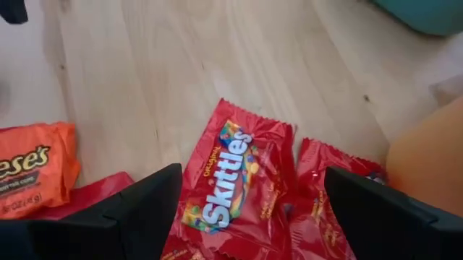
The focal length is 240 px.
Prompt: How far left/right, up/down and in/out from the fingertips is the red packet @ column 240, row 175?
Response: 0.6 cm left, 1.2 cm down, 1.6 cm forward.

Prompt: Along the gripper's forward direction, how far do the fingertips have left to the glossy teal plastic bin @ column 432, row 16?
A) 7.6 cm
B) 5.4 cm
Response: A

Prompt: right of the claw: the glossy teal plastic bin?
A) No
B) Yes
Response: B

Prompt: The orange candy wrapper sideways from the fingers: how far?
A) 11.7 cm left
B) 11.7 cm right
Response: A

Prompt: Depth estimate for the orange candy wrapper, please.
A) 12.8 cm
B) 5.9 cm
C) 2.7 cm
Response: A

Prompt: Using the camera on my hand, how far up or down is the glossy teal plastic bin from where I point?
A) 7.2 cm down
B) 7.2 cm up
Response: B

